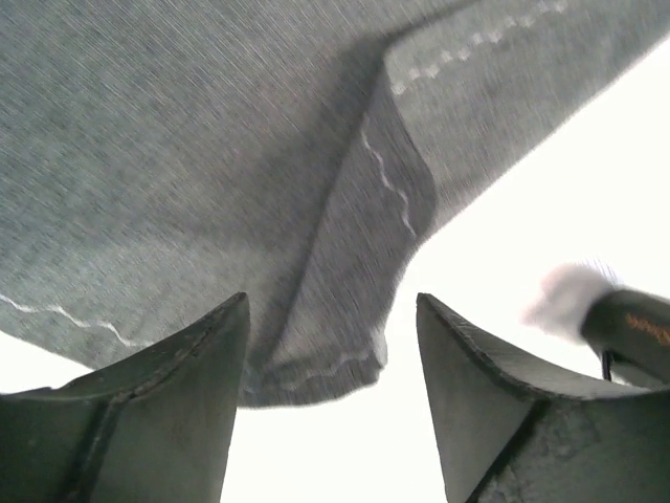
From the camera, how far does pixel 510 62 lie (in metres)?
0.229

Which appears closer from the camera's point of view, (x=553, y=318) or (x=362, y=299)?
(x=362, y=299)

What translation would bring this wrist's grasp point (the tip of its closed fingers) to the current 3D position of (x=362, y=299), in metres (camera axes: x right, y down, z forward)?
(0.015, 0.006, 0.064)

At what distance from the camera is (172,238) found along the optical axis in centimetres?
19.1

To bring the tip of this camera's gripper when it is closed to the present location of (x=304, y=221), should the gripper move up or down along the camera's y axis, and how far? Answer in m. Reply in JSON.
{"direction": "up", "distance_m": 0.035}

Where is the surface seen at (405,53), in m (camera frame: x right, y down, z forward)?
(0.034, -0.099, 0.203)

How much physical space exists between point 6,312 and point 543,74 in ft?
0.997

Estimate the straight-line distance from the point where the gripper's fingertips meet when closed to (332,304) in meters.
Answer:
0.068

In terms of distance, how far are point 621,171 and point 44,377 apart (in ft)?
1.288

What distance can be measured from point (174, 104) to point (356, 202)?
92 mm

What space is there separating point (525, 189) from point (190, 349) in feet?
0.820

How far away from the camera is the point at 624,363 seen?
0.319 m

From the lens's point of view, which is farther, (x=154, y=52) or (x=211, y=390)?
(x=154, y=52)

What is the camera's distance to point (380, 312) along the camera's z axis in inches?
8.28

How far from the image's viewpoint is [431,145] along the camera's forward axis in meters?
0.226

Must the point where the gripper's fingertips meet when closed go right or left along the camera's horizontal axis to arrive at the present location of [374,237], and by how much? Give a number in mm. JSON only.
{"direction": "right", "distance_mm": 20}

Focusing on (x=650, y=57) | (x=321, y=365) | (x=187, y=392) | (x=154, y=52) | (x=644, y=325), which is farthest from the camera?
(x=644, y=325)

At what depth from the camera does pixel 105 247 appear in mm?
180

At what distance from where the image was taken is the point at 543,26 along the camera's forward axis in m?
0.231

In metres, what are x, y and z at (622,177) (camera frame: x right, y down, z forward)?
(0.220, -0.058, 0.311)

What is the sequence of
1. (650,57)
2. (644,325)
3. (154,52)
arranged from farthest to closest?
(644,325) → (650,57) → (154,52)

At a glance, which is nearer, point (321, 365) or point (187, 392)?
point (187, 392)

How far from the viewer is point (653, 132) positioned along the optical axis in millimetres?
307

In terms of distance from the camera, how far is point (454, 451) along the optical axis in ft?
0.337

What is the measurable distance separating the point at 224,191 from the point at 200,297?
2.19 inches

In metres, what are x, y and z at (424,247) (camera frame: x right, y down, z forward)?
(0.054, -0.003, 0.256)

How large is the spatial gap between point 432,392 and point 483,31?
0.631 ft
